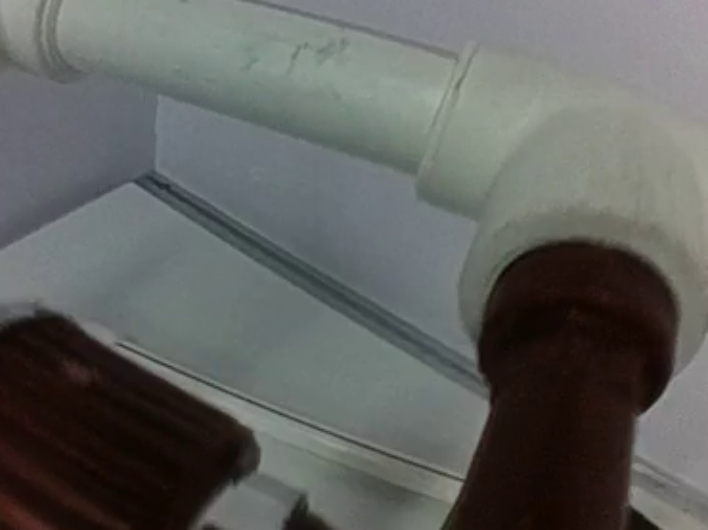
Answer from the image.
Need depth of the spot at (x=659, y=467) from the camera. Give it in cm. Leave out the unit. 55.8
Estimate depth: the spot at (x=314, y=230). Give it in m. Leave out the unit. 0.664
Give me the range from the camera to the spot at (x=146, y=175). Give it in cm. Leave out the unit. 79.4
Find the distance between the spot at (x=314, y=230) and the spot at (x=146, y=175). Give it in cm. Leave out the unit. 26.8
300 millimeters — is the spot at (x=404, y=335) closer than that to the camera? no
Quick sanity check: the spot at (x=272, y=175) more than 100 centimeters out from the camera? no
